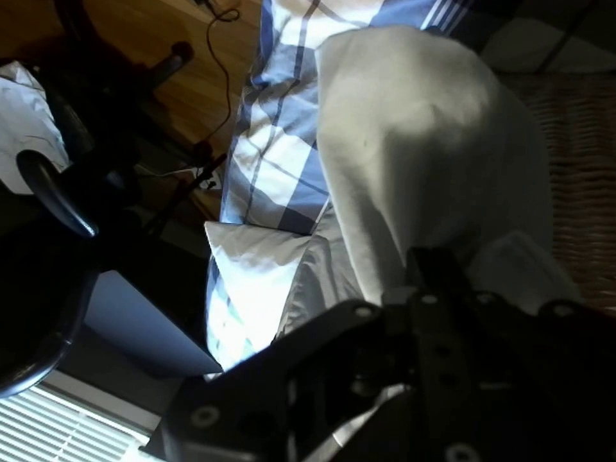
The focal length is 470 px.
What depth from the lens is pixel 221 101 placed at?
163.6 cm

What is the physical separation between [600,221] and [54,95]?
1.271 metres

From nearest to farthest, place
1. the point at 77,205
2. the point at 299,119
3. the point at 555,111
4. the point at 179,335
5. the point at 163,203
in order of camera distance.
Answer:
the point at 555,111, the point at 299,119, the point at 77,205, the point at 179,335, the point at 163,203

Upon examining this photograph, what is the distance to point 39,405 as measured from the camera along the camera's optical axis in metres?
1.564

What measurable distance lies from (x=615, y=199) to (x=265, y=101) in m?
0.530

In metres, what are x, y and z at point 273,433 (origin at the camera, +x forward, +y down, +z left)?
(0.087, 0.037, 0.006)

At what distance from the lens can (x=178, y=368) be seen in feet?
5.254

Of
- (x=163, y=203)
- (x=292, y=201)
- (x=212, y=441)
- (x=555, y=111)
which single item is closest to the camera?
(x=212, y=441)

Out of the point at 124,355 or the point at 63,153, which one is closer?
the point at 63,153

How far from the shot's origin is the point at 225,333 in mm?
1311

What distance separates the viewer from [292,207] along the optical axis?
876 millimetres

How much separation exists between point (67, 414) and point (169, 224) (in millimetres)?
849

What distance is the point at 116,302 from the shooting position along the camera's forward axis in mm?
1408

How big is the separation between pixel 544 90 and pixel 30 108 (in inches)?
48.20

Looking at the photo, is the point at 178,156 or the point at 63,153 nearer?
the point at 63,153

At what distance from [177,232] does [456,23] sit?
1752mm

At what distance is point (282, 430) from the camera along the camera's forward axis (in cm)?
8.8

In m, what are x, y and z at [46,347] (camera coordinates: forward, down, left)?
(1.242, 0.296, 0.660)

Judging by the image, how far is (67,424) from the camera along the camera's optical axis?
154.8cm

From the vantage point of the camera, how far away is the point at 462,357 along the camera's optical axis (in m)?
0.094

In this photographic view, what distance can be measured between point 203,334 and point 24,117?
76.4 cm

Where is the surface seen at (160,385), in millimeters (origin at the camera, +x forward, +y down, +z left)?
(1694, 546, 515)
